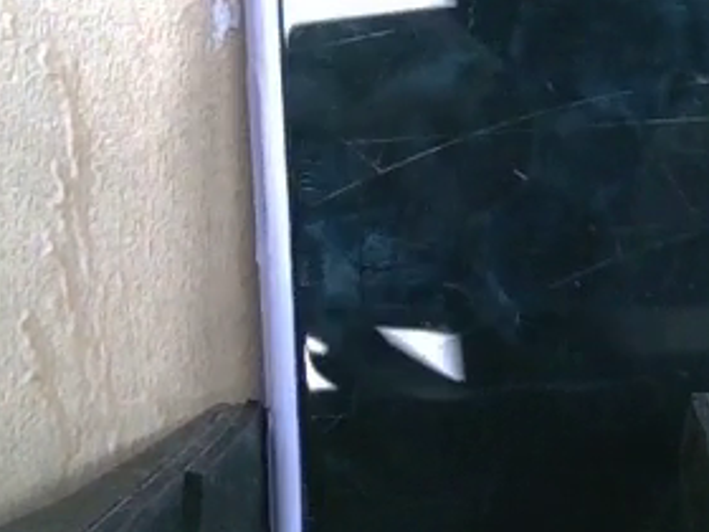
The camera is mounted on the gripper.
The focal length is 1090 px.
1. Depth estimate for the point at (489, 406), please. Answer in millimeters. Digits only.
157
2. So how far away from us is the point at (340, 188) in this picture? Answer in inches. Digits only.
5.9
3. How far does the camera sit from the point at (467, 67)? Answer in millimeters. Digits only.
154
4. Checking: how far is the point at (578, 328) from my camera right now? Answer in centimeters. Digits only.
16.0
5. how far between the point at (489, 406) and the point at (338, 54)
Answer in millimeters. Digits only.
54
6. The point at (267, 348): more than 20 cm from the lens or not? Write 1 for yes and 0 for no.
0
